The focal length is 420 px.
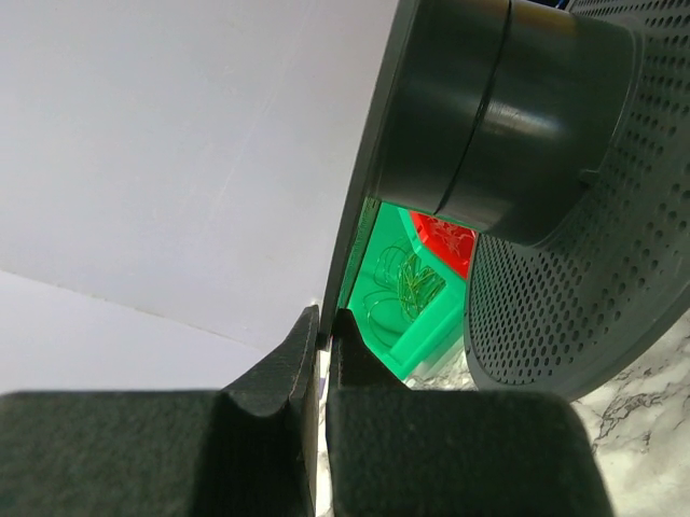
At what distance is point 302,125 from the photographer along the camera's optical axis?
577 mm

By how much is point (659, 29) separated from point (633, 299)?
0.082 m

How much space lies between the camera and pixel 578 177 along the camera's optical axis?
125mm

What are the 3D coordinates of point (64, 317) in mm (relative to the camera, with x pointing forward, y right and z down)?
(678, -461, 87)

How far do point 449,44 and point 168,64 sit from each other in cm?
50.7

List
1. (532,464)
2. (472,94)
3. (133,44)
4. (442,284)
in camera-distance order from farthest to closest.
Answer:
(133,44), (442,284), (472,94), (532,464)

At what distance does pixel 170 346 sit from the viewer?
74.3cm

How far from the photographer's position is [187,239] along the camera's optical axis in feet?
2.235

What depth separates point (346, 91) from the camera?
0.553 metres

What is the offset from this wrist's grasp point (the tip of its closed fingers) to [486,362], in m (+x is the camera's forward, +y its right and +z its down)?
(0.016, 0.061, 0.020)

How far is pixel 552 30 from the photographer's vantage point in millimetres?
125

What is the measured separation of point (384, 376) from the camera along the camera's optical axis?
0.086 metres

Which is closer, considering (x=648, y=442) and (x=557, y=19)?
(x=557, y=19)

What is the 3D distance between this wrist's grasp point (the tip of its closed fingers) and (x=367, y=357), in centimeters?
5.3

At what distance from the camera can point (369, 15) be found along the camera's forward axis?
0.500m

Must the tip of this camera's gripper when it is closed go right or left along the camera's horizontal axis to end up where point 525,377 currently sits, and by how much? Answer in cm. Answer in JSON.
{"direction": "right", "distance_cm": 6.2}

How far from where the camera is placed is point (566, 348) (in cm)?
11.3

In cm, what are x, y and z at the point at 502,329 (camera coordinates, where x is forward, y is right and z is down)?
(15.9, 5.8, 2.5)

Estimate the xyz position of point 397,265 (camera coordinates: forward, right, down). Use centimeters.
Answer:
(51.9, 6.0, 0.2)

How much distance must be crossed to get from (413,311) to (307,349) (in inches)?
14.77

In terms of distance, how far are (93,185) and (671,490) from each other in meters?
0.710

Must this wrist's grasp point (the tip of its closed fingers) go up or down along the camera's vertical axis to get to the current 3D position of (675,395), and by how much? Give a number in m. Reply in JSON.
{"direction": "down", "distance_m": 0.052}

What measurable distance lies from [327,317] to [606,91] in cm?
10.2

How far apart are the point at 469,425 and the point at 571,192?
0.394 feet

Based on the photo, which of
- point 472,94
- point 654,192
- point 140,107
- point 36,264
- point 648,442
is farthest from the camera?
point 36,264

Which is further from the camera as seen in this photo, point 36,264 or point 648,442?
point 36,264

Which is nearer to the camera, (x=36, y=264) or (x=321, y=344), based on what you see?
(x=321, y=344)
